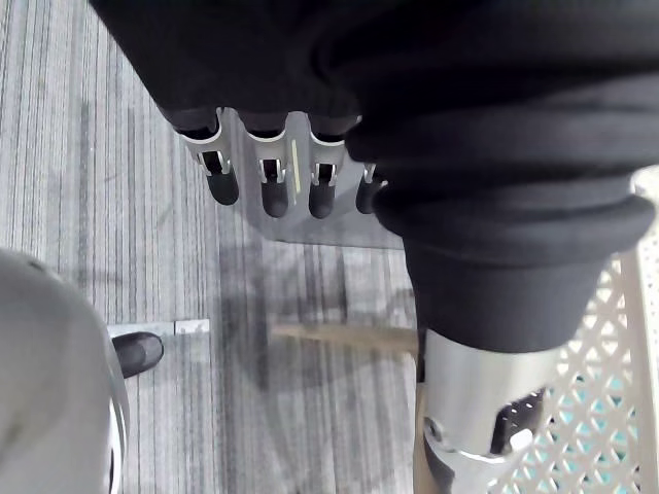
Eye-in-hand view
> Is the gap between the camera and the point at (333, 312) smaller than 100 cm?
yes
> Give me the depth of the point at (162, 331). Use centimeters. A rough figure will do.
about 51 cm
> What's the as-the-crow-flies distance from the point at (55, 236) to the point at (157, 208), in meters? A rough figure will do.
about 0.14 m
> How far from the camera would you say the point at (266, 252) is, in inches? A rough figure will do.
about 24 in
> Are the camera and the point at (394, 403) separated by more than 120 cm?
no
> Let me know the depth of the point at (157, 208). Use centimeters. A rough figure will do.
about 54 cm
